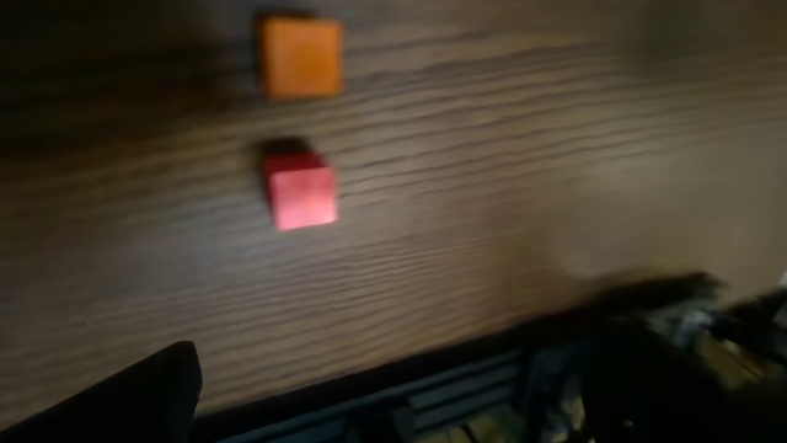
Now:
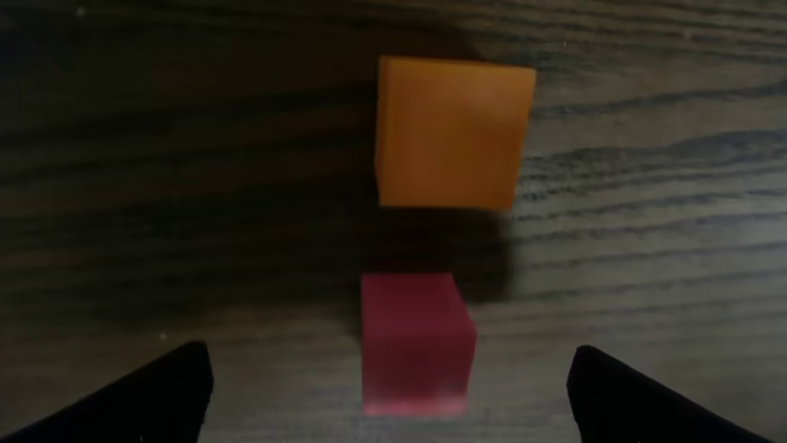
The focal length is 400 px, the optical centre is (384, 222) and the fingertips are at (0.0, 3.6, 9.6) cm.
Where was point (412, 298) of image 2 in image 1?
[297, 160]
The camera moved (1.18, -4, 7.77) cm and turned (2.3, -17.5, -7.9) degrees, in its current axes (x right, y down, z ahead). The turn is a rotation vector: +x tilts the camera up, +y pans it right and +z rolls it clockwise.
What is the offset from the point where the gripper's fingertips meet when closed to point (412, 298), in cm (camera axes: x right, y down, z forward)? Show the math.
In image 1: (297, 160)
Lens distortion: small
Corrected for the turn = (297, 160) rotated by (-2.3, 17.5, 7.9) degrees = (428, 175)
Shift in y = 175 − 298 = -123 px
Pixels from centre = 175 − 222 = -47 px
Depth = (focal length × move down − pixels from centre × move ahead) / shift = (400 × (-4) − (-47) × 7.77) / (-123) = (-1600 − (-365.19)) / (-123) = -1234.81 / (-123) = 10.0 cm
Right of the camera = (x − centre x) × depth / focal length = (412 − 384) × 10.0 / 400 = 0.7 cm
Down from the camera = (y − centre y) × depth / focal length = (298 − 222) × 10.0 / 400 = 1.9 cm
From the fingertips = (right, down, depth) − fingertips = (0.7, 1.9, 10.0) − (0.0, 3.6, 9.6) = (0.7, -1.7, 0.4) cm
Between the fingers? maybe
